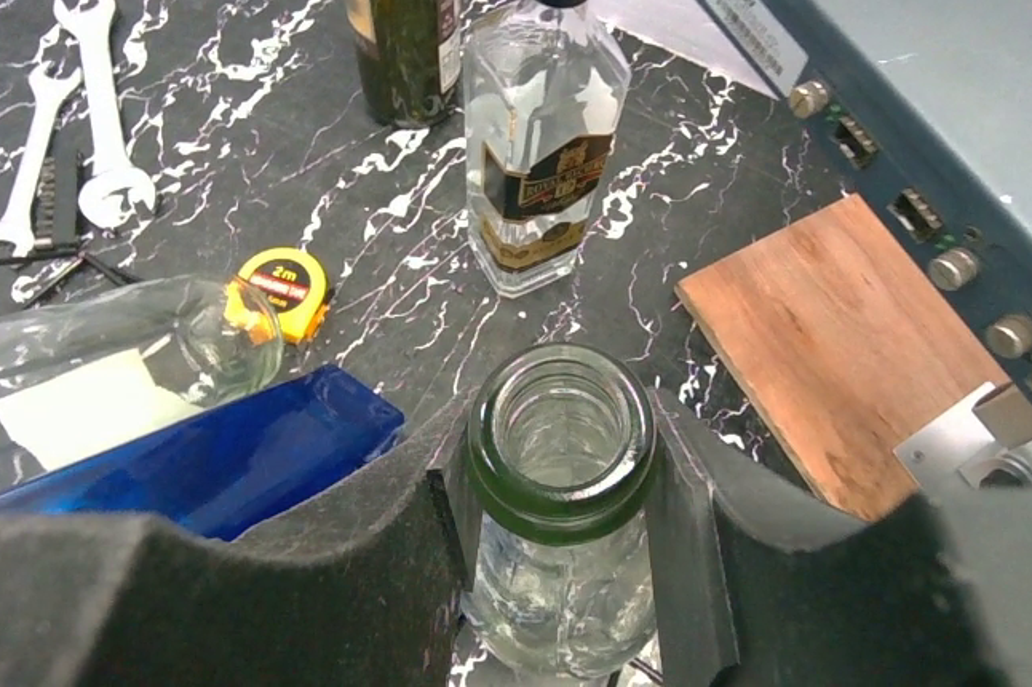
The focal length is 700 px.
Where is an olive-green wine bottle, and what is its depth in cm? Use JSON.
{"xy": [420, 40], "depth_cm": 45.1}
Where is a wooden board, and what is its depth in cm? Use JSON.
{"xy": [853, 355], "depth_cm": 48.4}
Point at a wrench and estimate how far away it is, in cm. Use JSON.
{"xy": [11, 230], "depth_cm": 44.7}
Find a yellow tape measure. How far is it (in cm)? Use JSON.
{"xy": [283, 270], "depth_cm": 44.6}
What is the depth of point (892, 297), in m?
0.51
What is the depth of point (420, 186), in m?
0.51
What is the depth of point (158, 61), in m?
0.53
